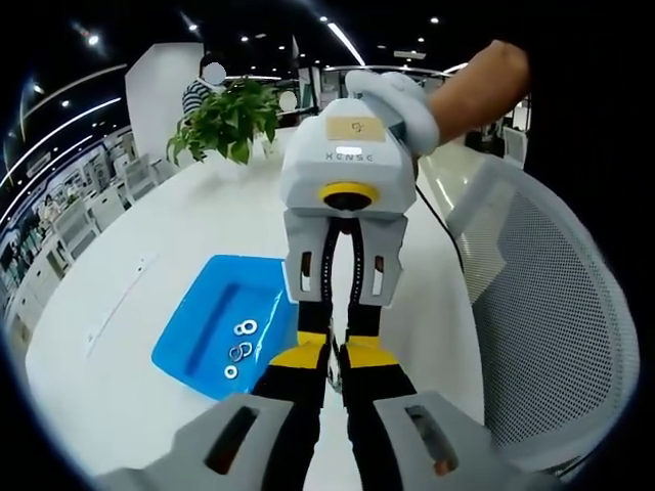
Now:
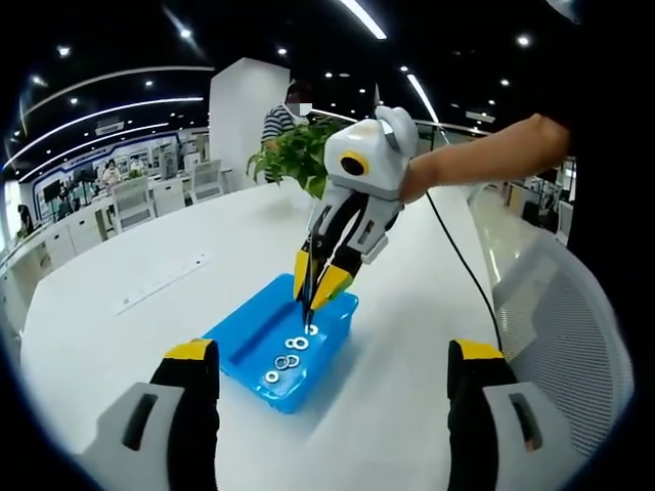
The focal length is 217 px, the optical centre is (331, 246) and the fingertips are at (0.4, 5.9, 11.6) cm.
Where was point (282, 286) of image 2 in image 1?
[218, 269]
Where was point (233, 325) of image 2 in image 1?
[177, 328]
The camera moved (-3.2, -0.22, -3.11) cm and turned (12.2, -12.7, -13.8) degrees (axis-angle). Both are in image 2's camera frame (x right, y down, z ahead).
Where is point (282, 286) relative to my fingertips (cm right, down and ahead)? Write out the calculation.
Match in image 1: (218, 269)
Lens distortion: too large to triangulate
Depth ≈ 30.9 cm
Right of the camera ≈ -7.2 cm
Down from the camera ≈ 6.0 cm
Offset = (right, down, depth) − fingertips = (-7.2, 6.0, 30.9) − (0.4, 5.9, 11.6) = (-7.6, 0.1, 19.3) cm
Between the fingers? no
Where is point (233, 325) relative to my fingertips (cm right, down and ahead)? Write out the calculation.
Match in image 1: (177, 328)
Lens distortion: too large to triangulate
Depth ≈ 23.0 cm
Right of the camera ≈ -11.9 cm
Down from the camera ≈ 9.6 cm
Offset = (right, down, depth) − fingertips = (-11.9, 9.6, 23.0) − (0.4, 5.9, 11.6) = (-12.3, 3.7, 11.4) cm
Between the fingers? no
